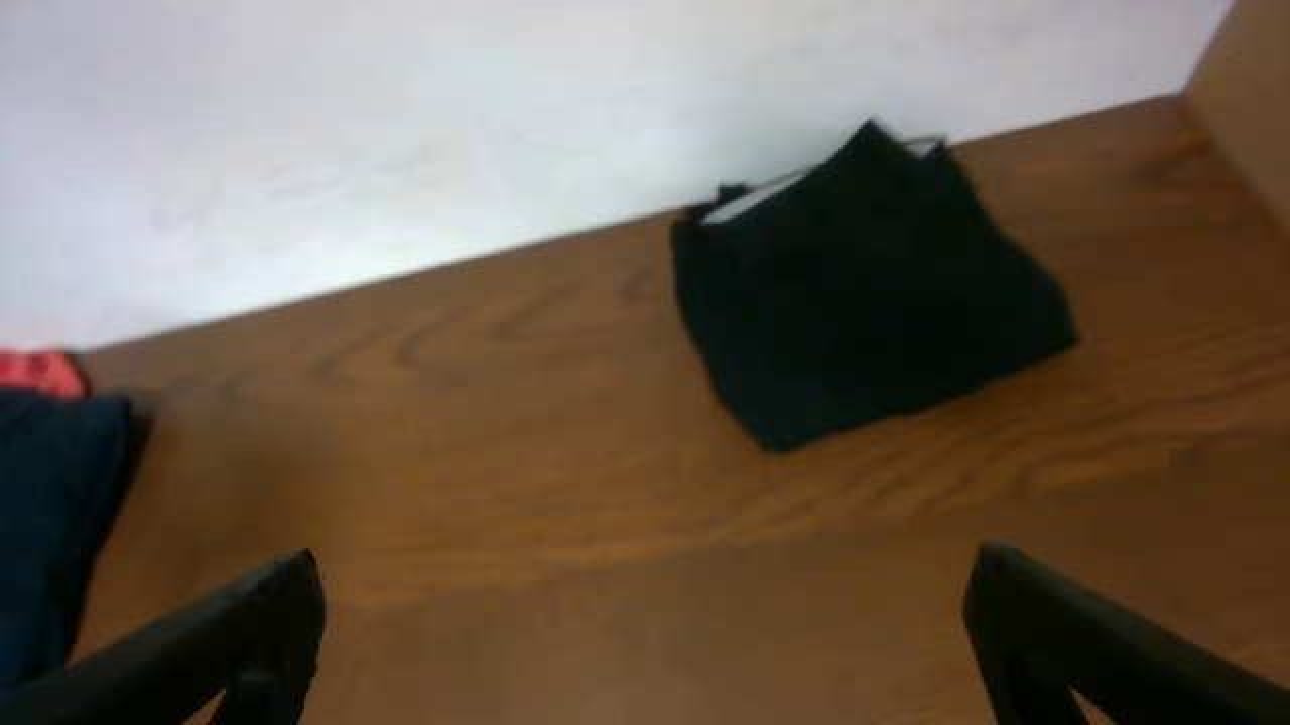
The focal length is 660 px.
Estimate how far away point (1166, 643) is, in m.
0.065
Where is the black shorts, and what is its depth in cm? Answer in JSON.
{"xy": [867, 282], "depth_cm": 55.3}
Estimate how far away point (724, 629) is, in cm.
47.9
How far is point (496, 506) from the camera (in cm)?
56.6
